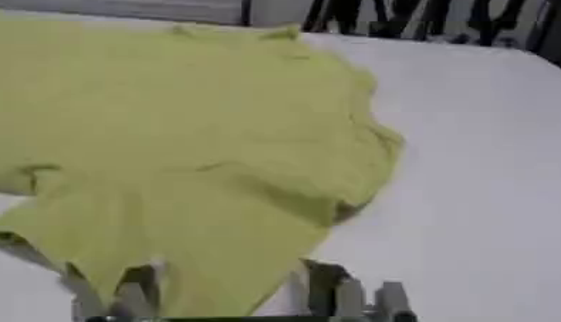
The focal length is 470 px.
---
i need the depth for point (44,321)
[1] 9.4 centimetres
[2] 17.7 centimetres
[2] 17.7 centimetres

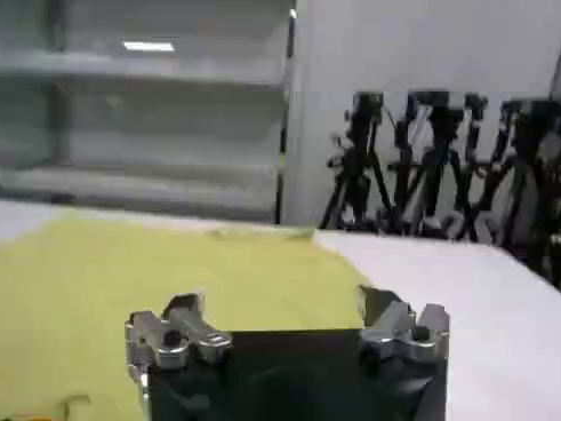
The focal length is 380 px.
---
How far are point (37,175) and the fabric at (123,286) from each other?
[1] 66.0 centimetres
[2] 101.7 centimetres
[2] 101.7 centimetres

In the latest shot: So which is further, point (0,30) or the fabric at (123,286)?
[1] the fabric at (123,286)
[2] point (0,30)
[2] point (0,30)

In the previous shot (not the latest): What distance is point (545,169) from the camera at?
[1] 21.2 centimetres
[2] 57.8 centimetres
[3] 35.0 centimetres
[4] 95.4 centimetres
[3] 35.0 centimetres

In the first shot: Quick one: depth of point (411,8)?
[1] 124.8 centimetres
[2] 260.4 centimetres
[1] 124.8 centimetres

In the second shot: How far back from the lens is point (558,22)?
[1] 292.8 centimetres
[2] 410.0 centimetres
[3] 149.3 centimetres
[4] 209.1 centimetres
[3] 149.3 centimetres

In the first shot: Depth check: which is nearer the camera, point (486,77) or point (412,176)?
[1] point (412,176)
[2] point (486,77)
[1] point (412,176)

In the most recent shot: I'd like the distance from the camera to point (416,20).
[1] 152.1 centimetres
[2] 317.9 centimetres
[1] 152.1 centimetres

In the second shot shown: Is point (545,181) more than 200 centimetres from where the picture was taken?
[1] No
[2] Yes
[1] No

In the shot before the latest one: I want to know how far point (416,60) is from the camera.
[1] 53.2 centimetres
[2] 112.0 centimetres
[1] 53.2 centimetres

